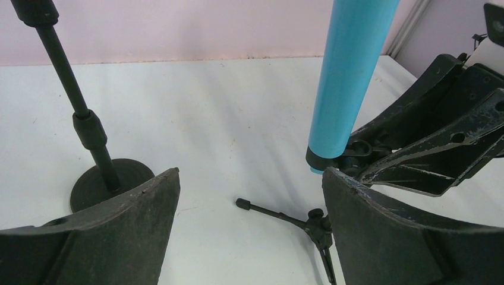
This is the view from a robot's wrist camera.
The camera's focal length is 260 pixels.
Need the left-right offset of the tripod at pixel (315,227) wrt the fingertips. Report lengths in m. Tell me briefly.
Approximately 0.083 m to the right.

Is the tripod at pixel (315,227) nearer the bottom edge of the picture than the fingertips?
Yes.

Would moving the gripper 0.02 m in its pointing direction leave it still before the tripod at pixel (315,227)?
yes

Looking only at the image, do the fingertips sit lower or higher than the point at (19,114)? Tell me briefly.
The fingertips are lower in the image.

